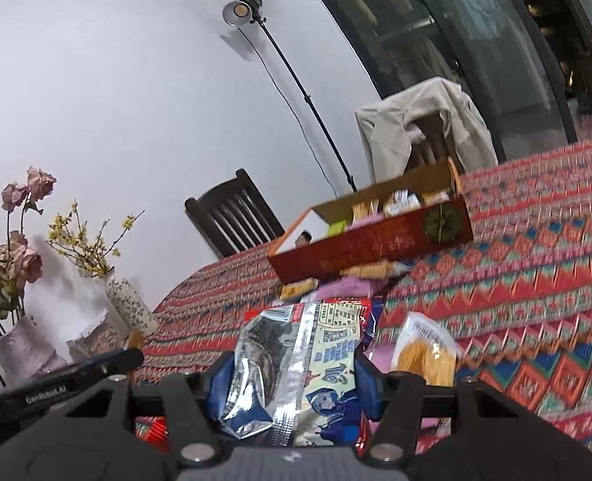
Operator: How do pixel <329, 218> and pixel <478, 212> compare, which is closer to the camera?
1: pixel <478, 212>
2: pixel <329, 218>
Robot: 1: pixel <478, 212>
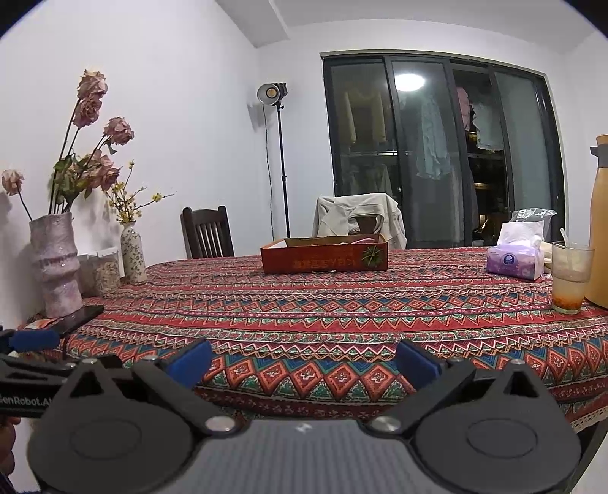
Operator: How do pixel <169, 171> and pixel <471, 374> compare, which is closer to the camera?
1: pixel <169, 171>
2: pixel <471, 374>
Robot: 2: pixel <471, 374>
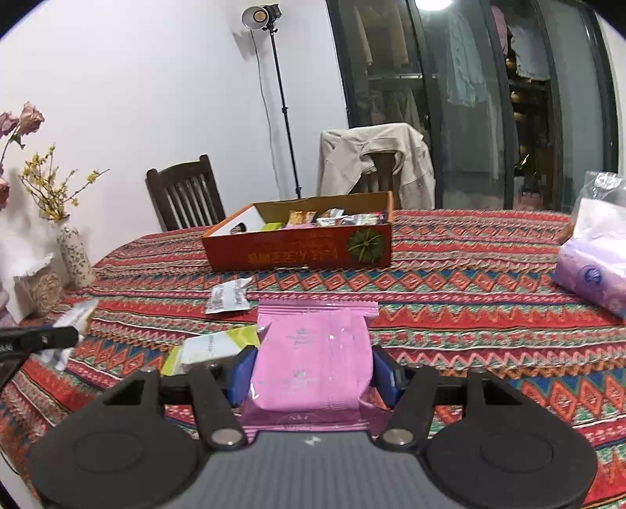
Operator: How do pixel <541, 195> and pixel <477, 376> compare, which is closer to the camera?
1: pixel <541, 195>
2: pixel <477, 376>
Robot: 2: pixel <477, 376>
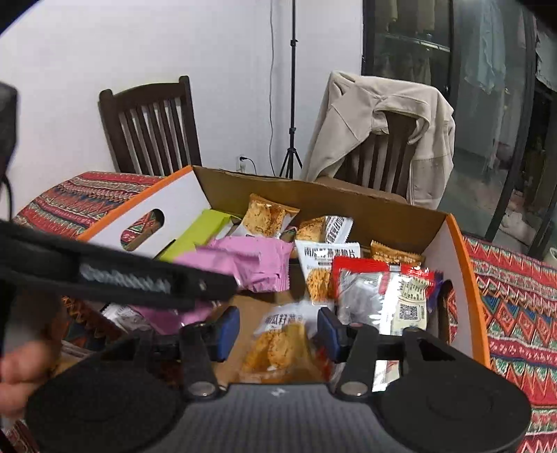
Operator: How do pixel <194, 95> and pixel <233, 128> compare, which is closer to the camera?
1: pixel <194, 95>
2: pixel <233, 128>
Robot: 1: pixel <194, 95>
